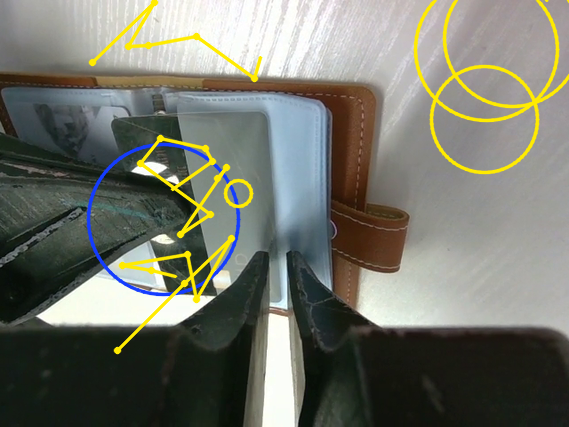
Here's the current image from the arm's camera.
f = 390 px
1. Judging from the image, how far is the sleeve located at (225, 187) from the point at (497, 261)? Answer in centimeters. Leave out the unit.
9.8
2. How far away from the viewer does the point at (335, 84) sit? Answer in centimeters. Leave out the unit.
11.8
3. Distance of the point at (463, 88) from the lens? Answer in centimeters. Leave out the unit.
10.7
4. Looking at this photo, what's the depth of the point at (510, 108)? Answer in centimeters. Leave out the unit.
10.6
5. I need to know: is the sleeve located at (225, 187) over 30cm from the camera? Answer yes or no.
No
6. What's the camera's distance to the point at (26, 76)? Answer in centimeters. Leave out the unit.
15.2
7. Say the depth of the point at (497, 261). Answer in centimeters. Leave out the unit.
13.0
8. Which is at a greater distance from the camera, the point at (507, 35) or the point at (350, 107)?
point at (350, 107)
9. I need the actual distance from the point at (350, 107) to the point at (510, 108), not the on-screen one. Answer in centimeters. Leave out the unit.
4.4
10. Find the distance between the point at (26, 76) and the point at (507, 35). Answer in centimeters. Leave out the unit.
17.0
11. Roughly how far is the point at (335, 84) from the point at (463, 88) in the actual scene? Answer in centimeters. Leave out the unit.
3.6
